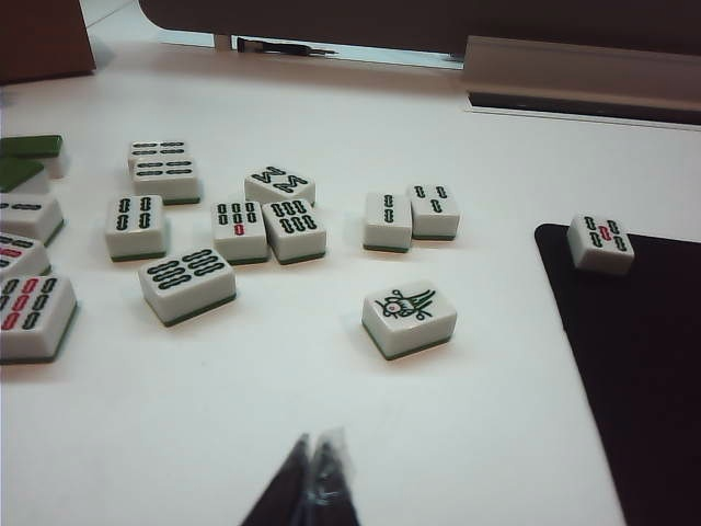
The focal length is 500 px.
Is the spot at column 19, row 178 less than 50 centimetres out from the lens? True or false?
True

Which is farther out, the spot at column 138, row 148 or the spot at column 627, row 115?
spot at column 627, row 115

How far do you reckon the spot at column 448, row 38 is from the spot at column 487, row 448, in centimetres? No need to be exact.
59

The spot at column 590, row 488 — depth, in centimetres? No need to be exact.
22

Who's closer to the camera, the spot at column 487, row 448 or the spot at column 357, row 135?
spot at column 487, row 448

